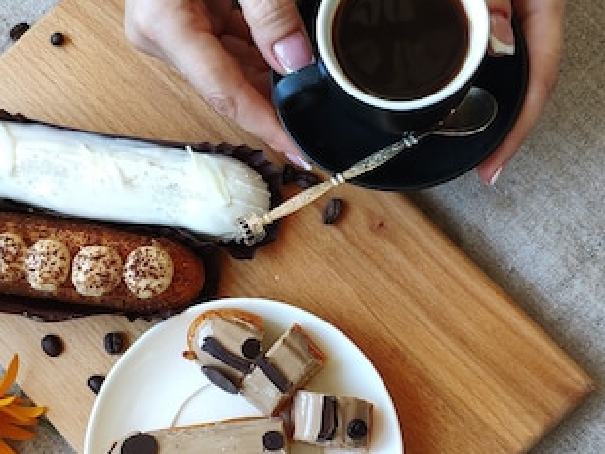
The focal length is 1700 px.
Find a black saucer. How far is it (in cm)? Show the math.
Location: (360, 133)
Edges: (280, 117), (512, 123)
Size in the image = √((512 − 280)² + (123 − 117)²) = 232 px
Real size ≈ 9.9 cm
Depth = focal length × real size / size in the image = 1700 × 9.9 / 232 = 72.5 cm
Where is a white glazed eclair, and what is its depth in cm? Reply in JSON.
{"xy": [110, 178], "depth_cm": 76.1}
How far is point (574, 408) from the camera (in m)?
0.771
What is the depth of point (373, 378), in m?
0.754
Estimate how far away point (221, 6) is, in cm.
74.8
